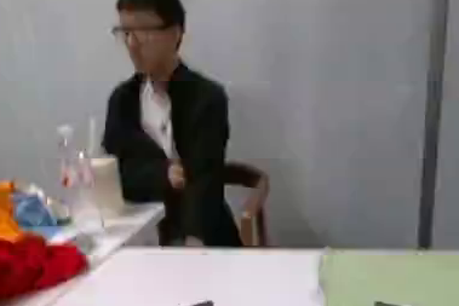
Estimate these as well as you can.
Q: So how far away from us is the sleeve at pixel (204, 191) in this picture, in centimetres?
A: 106.9
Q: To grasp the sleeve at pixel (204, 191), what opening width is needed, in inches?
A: 3.7
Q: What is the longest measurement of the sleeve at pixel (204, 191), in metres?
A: 0.371
